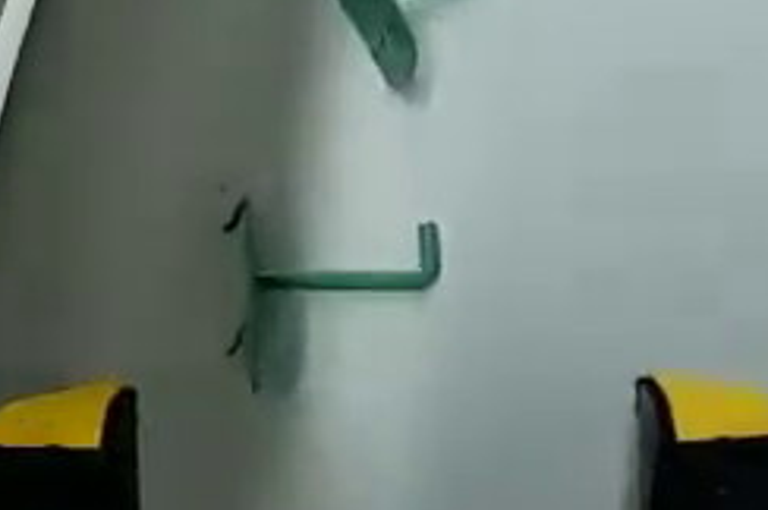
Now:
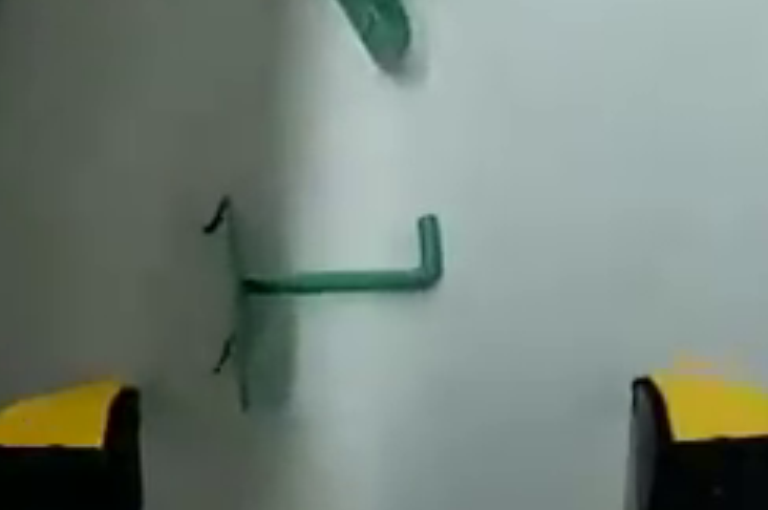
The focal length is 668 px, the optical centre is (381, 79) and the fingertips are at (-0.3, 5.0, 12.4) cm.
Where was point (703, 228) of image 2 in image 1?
[694, 242]
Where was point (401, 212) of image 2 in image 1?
[404, 218]
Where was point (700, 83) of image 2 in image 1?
[692, 106]
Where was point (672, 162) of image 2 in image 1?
[663, 179]
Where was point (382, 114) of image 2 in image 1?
[390, 129]
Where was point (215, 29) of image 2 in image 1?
[239, 48]
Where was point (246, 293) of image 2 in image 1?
[260, 288]
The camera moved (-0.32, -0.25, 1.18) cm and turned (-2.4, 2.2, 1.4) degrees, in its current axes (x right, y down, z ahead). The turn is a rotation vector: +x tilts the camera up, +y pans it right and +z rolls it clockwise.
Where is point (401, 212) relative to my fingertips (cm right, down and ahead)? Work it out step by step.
In image 1: (404, 218)
Lens distortion: small
Without the rotation = (404, 218) rotated by (2.4, -2.2, -1.4) degrees = (381, 189)
Shift in y = 189 - 212 = -23 px
Pixels from centre = 189 - 79 = 110 px
Depth = (focal length * move down - pixels from centre * move ahead) / shift = (668 * (-0.25) - 110 * 1.18) / (-23) = (-167 - 129.8) / (-23) = -296.8 / (-23) = 12.9 cm
Right of the camera = (x - centre x) * depth / focal length = (401 - 381) * 12.9 / 668 = 0.4 cm
Down from the camera = (y - centre y) * depth / focal length = (212 - 79) * 12.9 / 668 = 2.6 cm
Offset = (right, down, depth) - fingertips = (0.4, 2.6, 12.9) - (-0.3, 5.0, 12.4) = (0.7, -2.4, 0.5) cm
Between the fingers? no
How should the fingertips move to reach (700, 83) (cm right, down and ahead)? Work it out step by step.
In image 1: (692, 106)
Lens distortion: significant, but it mostly cancels in the depth
Without the rotation = (692, 106) rotated by (2.4, -2.2, -1.4) degrees = (661, 71)
Shift in x = 661 - 700 = -39 px
Pixels from centre = 661 - 381 = 280 px
Depth = (focal length * move right - pixels from centre * move ahead) / shift = (668 * (-0.32) - 280 * 1.18) / (-39) = (-213.76 - 330.4) / (-39) = -544.16 / (-39) = 14.0 cm
Right of the camera ≈ 7.3 cm
Down from the camera ≈ 0.1 cm
Offset = (right, down, depth) - fingertips = (7.3, 0.1, 14.0) - (-0.3, 5.0, 12.4) = (7.6, -4.9, 1.6) cm
Between the fingers? no
